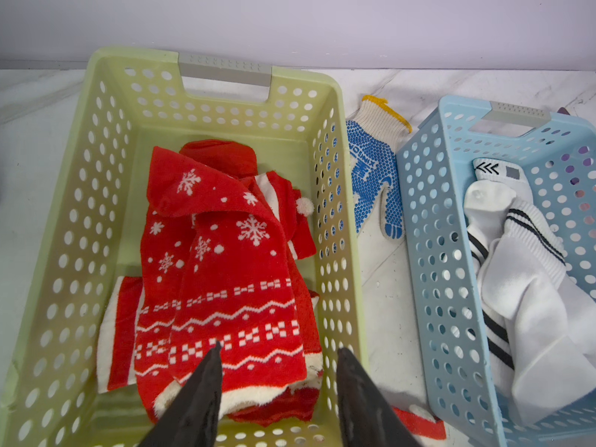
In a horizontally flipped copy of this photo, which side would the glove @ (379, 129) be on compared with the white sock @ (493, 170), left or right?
right

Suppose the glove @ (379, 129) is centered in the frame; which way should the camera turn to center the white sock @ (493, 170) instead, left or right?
right

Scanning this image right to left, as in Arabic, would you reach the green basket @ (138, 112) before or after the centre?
after

